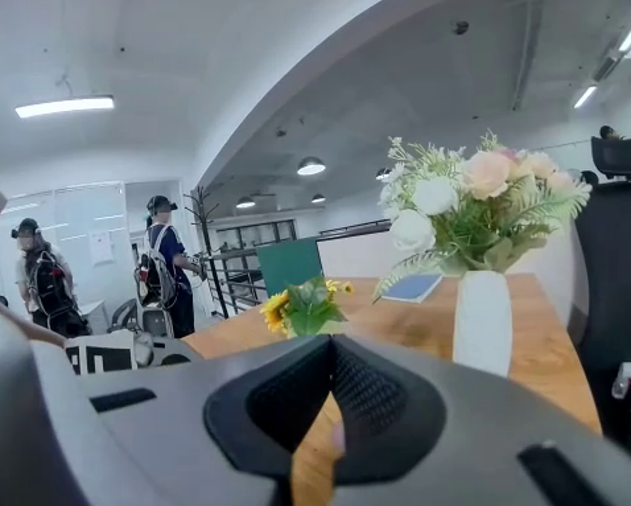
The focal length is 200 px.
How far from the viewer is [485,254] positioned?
15.8 cm

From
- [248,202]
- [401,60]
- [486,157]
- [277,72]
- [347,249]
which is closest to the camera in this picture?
[486,157]

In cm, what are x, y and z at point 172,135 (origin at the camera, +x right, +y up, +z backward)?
(-246.8, 192.4, -267.3)

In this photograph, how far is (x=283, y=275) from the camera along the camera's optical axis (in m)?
1.422

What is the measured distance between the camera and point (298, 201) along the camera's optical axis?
18.954 ft

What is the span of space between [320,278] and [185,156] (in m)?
3.704

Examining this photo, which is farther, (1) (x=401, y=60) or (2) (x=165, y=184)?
(2) (x=165, y=184)

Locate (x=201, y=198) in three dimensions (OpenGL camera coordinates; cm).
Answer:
(-121.6, 55.4, -192.5)

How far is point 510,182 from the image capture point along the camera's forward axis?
4.48 inches

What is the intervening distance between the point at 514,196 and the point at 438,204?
0.234 feet

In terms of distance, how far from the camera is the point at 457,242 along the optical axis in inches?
6.59

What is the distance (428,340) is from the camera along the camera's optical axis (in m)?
0.374

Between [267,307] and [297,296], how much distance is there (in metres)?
0.085

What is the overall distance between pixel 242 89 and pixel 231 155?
0.805 m

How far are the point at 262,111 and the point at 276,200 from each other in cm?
426.0

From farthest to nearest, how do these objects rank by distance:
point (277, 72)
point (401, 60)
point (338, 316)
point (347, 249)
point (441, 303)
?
1. point (401, 60)
2. point (277, 72)
3. point (347, 249)
4. point (441, 303)
5. point (338, 316)

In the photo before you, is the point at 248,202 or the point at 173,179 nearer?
the point at 173,179

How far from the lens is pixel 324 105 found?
2.984 m

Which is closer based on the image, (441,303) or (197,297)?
(441,303)

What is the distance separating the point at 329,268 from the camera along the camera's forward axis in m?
1.084

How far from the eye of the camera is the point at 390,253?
0.817 m

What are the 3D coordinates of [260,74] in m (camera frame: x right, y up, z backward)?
(-0.482, 1.451, -1.263)

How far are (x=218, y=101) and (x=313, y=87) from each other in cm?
149.9
